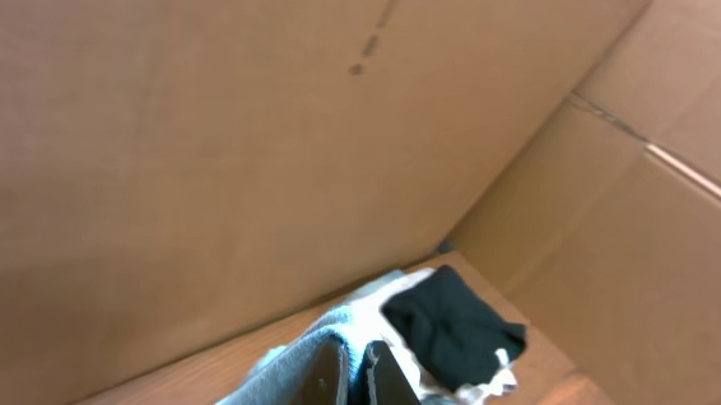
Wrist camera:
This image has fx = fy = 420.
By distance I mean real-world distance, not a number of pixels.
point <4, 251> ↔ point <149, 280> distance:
144 mm
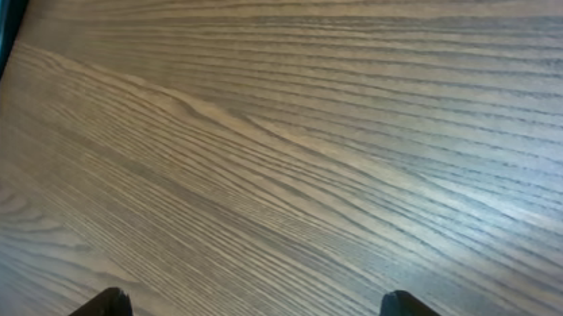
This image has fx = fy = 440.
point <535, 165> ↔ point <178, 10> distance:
309 mm
